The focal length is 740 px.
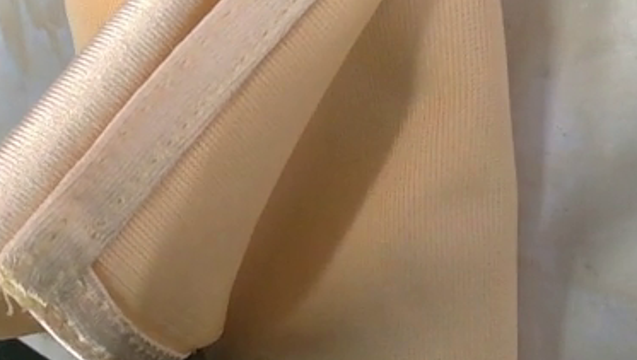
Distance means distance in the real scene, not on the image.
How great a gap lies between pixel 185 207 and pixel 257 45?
22mm

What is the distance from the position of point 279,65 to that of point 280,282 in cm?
4.4

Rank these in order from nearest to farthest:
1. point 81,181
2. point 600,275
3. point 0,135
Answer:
1. point 81,181
2. point 600,275
3. point 0,135

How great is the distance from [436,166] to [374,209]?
0.01m

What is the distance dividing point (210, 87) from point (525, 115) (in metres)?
0.05

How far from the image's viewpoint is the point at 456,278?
0.12 meters

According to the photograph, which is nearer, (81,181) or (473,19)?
(81,181)

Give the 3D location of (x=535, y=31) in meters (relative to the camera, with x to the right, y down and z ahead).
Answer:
(0.029, -0.020, 0.110)

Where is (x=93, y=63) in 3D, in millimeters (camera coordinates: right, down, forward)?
(-29, -15, 93)

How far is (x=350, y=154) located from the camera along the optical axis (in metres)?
0.12

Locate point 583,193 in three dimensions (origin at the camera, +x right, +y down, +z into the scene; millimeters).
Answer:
(35, 2, 108)

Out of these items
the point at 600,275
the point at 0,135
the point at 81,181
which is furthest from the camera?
the point at 0,135

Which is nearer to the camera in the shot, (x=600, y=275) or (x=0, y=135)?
(x=600, y=275)

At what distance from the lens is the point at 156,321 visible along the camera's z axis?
97 mm

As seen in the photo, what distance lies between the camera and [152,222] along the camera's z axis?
90 mm

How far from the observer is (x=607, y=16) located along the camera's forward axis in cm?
10.3

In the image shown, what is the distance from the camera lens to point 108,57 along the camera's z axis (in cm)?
9.3

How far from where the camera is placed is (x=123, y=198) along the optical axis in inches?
3.45

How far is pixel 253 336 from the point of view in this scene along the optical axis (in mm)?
127

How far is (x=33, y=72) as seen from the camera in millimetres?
209

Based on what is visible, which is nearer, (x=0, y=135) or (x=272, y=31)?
(x=272, y=31)

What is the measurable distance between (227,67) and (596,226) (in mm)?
55
